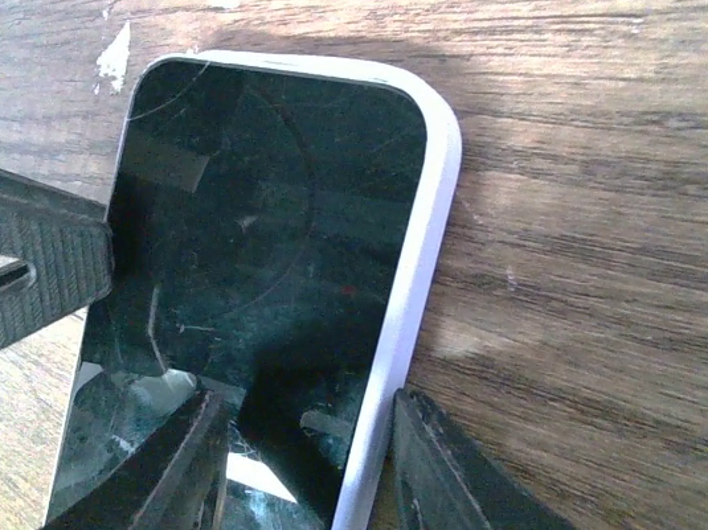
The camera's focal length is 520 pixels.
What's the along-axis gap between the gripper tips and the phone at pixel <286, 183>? 1.9 cm
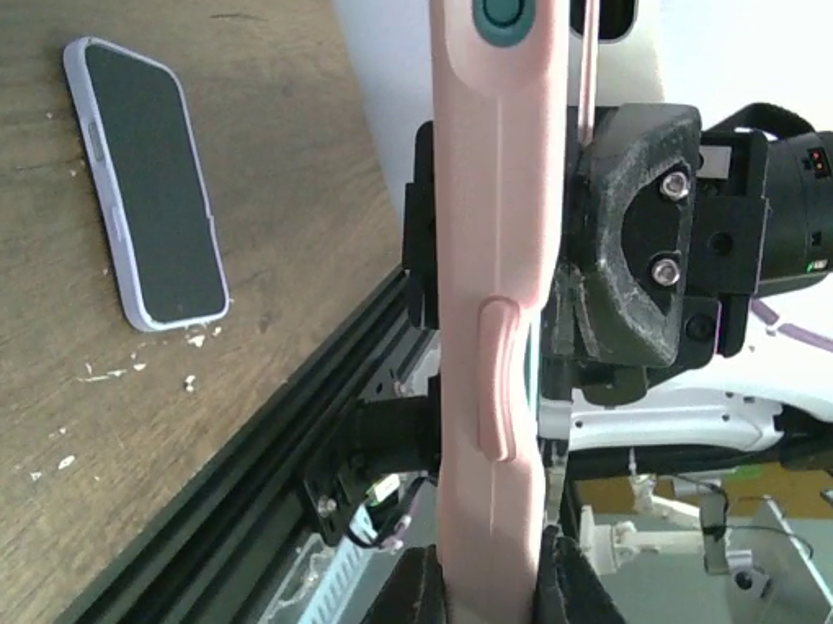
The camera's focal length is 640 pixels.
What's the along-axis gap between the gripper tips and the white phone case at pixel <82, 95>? 26.7 cm
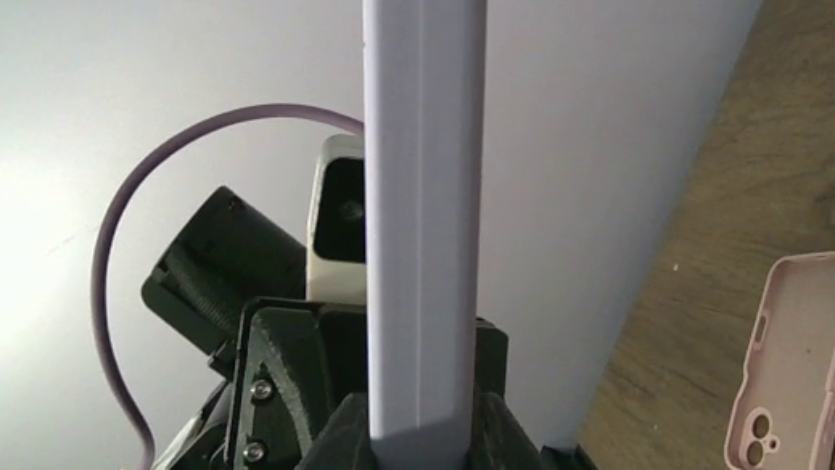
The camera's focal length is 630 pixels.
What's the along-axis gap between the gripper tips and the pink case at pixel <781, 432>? 22.7 cm
